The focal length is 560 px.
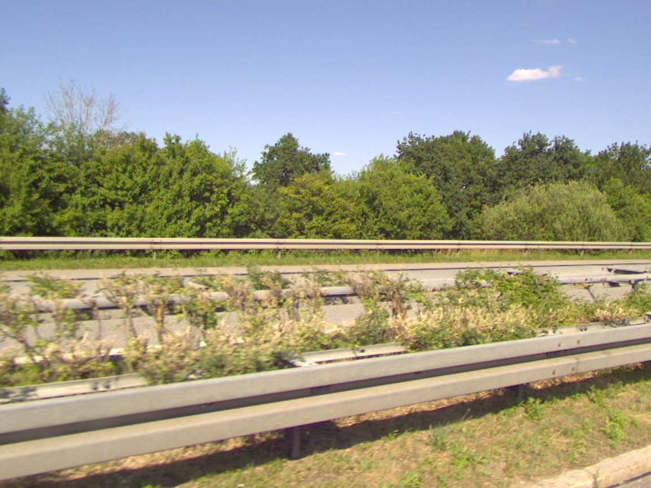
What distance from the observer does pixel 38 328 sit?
11.0 ft

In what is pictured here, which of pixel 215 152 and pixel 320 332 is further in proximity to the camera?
pixel 215 152

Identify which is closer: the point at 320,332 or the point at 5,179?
the point at 320,332

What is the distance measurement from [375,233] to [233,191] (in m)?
6.37

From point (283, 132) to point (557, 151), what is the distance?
2566 cm

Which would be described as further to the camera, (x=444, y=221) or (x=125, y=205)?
(x=444, y=221)

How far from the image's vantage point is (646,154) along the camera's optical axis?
210 ft

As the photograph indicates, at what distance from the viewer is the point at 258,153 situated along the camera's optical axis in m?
56.7

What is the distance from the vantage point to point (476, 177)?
5904 cm

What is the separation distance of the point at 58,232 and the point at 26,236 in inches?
118

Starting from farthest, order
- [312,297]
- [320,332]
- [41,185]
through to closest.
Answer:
[41,185]
[312,297]
[320,332]

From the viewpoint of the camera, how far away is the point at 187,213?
61.6 feet

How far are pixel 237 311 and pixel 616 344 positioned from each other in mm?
2911

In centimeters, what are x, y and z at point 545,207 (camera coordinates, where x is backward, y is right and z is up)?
(-3189, 1225, 199)

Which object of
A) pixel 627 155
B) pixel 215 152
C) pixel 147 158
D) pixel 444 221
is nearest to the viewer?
pixel 147 158

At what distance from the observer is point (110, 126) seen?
98.7ft

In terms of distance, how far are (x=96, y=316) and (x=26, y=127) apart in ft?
53.5

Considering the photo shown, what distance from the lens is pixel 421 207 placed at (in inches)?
989

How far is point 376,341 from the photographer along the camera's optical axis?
13.1 feet

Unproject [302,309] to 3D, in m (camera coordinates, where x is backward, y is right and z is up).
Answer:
(-4.33, -0.18, -0.48)

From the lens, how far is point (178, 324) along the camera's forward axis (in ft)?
13.3

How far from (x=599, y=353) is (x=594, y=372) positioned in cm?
96

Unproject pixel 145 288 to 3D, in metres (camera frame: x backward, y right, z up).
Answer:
(-4.03, -1.32, -0.31)
